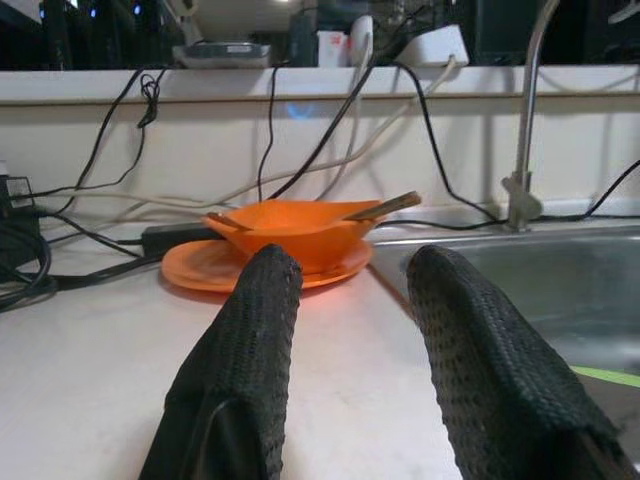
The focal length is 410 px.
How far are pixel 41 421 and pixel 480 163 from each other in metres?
0.629

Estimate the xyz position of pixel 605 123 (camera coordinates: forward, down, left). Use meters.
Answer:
(0.661, -0.202, -0.467)

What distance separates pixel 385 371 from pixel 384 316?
0.085 metres

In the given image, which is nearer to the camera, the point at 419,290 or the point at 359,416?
the point at 419,290

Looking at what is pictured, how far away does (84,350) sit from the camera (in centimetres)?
27.8

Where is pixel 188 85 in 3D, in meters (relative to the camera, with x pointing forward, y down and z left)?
(0.538, -0.215, 0.183)

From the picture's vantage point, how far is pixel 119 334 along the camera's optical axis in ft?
0.990

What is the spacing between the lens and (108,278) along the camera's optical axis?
0.431 metres

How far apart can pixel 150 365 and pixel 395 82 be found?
48.8 cm

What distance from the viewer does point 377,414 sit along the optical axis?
0.198m

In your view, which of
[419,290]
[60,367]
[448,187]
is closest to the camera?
[419,290]

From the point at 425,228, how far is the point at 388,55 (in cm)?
26.5

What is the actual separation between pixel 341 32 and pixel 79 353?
1.815 ft

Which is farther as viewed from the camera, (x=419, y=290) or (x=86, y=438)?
(x=86, y=438)

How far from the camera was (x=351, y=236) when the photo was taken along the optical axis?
0.390m

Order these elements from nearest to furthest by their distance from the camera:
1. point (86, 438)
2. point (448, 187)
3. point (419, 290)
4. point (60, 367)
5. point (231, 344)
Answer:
point (231, 344)
point (419, 290)
point (86, 438)
point (60, 367)
point (448, 187)

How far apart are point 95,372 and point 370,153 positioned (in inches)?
18.83

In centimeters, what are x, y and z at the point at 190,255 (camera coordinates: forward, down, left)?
(47.6, 1.3, 15.8)

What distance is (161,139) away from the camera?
569 mm

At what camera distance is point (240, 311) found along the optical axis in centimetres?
7.1

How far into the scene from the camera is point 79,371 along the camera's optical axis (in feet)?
0.825

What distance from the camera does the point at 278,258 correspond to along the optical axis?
92 mm

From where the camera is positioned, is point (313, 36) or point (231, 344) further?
point (313, 36)
